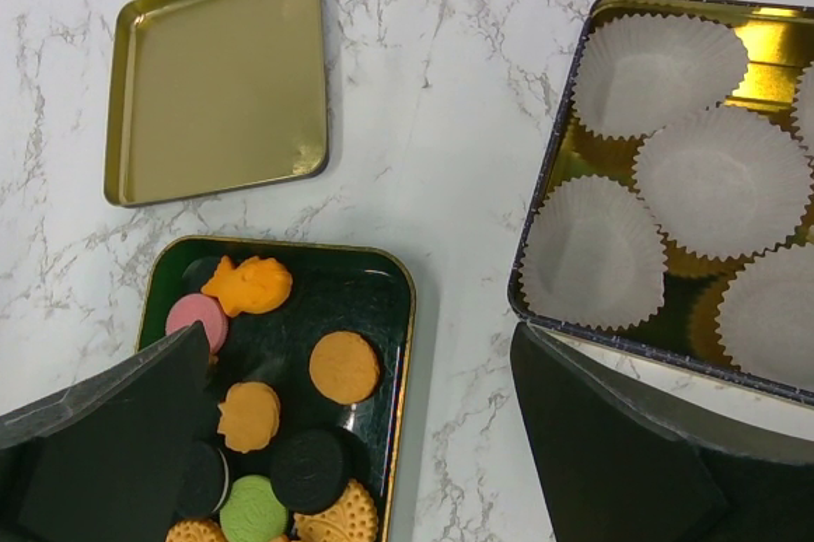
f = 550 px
Would the gold tin at (217,77) slide through a gap that the orange cookie at (342,360) only barely fits through?
no
Suppose you set the gold tin at (217,77) and the dark cookie at (311,472) one over the other. Which one could fully conceal the other beneath it, the gold tin at (217,77) or the dark cookie at (311,472)?
the gold tin
If the gold tin at (217,77) were shoved to the right across the picture, would it head toward the middle or the edge?
the middle
